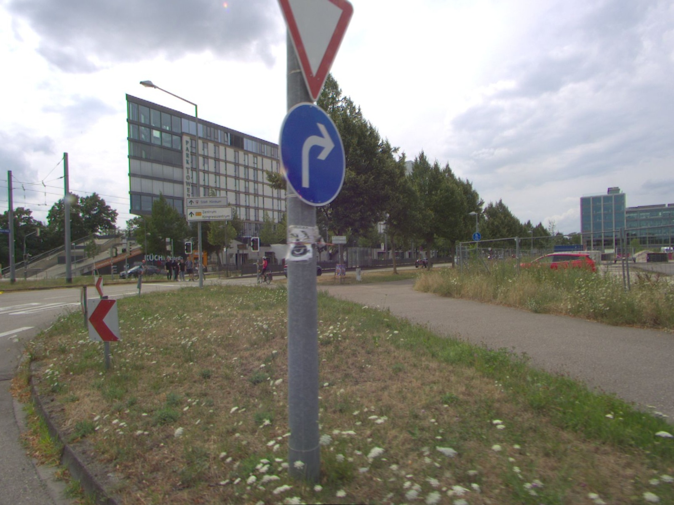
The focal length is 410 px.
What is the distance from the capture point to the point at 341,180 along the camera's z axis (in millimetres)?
2921

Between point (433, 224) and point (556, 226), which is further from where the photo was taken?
point (556, 226)

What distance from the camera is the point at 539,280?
12572mm

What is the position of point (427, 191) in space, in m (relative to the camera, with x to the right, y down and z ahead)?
(10.12, -6.59, 46.78)

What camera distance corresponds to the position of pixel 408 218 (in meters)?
39.6

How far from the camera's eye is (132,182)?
69.2 m

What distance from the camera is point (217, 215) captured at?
21775 millimetres

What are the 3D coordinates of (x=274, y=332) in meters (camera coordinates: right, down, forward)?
(-1.18, 1.44, 7.69)

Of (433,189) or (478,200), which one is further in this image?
(478,200)

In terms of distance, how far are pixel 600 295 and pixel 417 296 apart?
6950 mm

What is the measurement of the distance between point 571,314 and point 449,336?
3840 mm

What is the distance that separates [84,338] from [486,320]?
8.10 metres

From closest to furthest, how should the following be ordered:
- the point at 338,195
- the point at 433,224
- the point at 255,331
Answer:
the point at 338,195 < the point at 255,331 < the point at 433,224

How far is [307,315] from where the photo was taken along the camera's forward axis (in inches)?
395

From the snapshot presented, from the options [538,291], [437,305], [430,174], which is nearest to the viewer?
[538,291]

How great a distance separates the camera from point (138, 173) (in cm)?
6997

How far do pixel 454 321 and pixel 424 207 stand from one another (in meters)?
37.5

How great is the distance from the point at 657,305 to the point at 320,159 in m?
8.09

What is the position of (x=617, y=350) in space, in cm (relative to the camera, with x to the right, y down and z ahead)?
(423, 142, 635)

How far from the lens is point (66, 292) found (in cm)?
2041

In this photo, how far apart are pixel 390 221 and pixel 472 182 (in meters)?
22.6

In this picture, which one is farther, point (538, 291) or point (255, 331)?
point (538, 291)

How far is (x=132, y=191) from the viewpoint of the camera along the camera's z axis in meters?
69.0
